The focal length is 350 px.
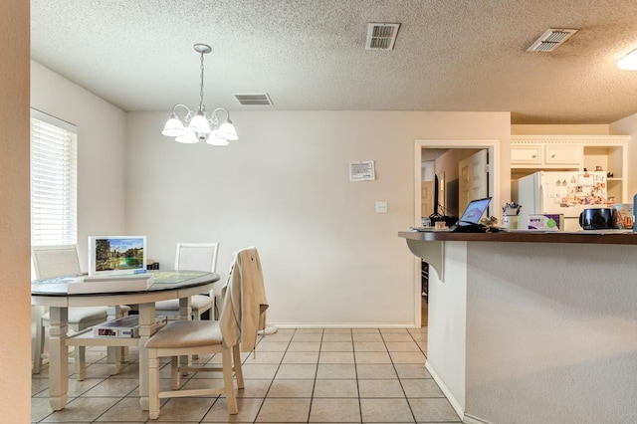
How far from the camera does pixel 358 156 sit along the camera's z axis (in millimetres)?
3814

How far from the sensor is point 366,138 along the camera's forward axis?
3.81m

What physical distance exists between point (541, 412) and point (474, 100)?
2715 millimetres

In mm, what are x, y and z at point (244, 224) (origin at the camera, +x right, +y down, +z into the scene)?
(-806, 135, 3816)

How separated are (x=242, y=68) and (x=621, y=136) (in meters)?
4.08

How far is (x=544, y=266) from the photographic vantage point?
66.3 inches

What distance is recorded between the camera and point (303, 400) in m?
2.17

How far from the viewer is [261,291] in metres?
2.18

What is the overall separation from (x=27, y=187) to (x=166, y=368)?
88.4 inches

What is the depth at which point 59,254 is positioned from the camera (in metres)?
2.69

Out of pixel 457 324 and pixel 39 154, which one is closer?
pixel 457 324

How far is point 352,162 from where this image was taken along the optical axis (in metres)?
3.81

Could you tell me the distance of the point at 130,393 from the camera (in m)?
2.28

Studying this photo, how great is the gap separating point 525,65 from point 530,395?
2.28m

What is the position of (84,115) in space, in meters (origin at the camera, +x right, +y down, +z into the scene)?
(-2.17, -0.89, 3.25)

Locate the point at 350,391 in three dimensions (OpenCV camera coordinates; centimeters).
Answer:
(21, 117, 229)

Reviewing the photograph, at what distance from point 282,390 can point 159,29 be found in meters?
2.45

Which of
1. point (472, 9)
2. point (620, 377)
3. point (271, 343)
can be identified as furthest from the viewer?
point (271, 343)

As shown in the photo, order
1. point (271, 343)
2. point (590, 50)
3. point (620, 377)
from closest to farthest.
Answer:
point (620, 377)
point (590, 50)
point (271, 343)

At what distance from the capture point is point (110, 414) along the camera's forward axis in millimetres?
2023

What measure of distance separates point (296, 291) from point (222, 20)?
8.68 ft

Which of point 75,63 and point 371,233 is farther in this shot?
point 371,233

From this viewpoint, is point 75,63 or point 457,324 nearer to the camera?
point 457,324
